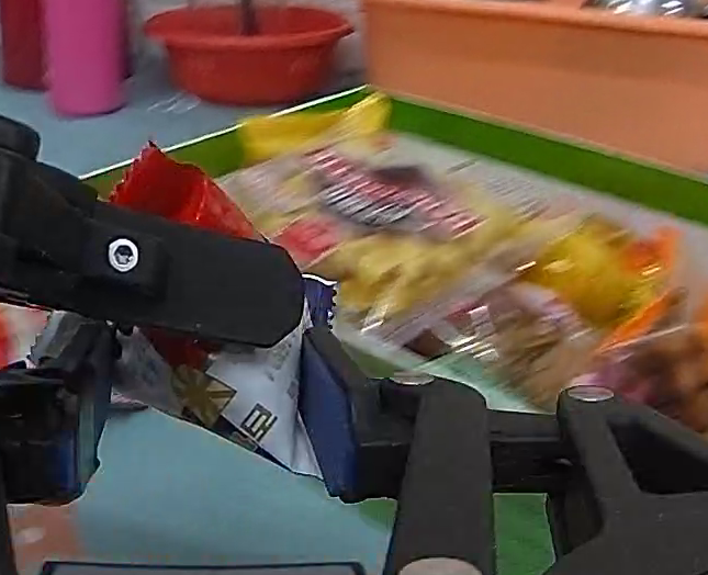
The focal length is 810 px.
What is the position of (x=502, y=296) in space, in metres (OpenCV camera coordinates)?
(0.050, 0.004, 0.272)

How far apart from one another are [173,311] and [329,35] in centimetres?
57.5

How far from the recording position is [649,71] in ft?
1.55

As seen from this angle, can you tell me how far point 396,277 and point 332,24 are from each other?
0.50m

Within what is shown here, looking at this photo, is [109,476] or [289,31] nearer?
[109,476]

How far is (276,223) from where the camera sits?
0.911 ft

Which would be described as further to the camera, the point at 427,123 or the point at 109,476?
the point at 427,123

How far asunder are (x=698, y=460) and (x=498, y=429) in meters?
0.02

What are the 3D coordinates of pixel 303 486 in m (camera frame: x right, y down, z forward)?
(-0.016, 0.069, 0.277)

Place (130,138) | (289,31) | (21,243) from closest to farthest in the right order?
(21,243) < (130,138) < (289,31)

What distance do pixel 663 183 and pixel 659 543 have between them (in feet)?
1.08

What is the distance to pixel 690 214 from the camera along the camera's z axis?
361 millimetres

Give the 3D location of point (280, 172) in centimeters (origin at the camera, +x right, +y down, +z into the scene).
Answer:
(-2.7, -4.2, 29.9)

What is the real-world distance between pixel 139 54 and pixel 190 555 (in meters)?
0.64

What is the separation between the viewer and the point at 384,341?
24.3cm

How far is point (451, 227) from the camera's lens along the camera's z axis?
273 millimetres

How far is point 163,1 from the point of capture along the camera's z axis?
2.457 feet

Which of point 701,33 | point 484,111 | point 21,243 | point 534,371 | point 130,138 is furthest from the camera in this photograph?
point 130,138

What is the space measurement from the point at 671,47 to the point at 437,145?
0.541 feet

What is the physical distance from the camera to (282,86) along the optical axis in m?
0.65

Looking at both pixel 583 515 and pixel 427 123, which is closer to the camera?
pixel 583 515

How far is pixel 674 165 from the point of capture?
513 mm

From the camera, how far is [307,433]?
0.12 m
